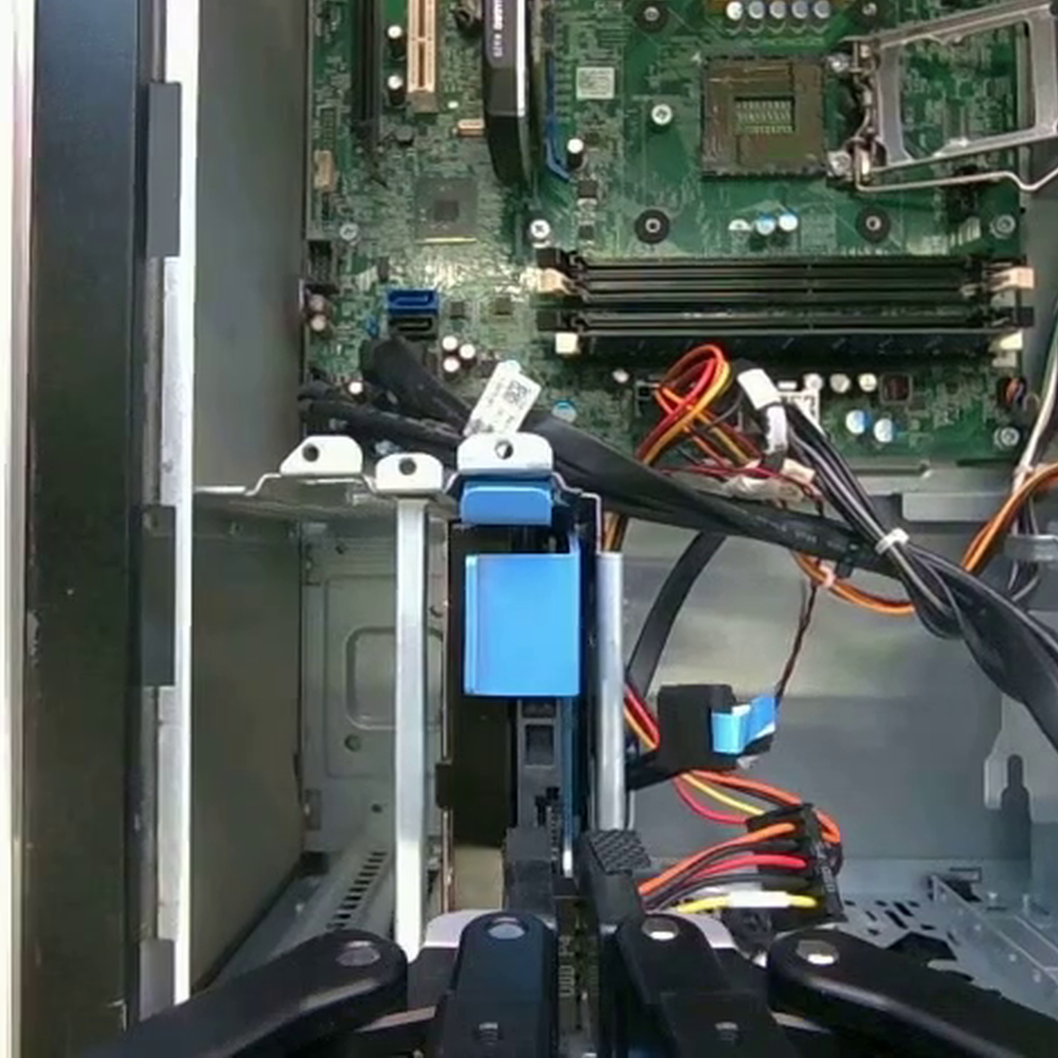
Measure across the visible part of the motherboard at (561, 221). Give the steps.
Real size ≈ 24.2 cm
Edges: (309, 221), (1020, 221)
Size in pixels = 1020 - 309 = 711 px
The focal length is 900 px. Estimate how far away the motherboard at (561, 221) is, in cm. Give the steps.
Depth = focal length * real size / size in pixels = 900 * 24.2 / 711 = 30.6 cm
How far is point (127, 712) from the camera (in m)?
0.15
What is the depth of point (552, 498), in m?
0.17
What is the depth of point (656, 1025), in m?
0.09
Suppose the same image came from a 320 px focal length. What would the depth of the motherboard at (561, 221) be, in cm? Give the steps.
Depth = focal length * real size / size in pixels = 320 * 24.2 / 711 = 10.9 cm
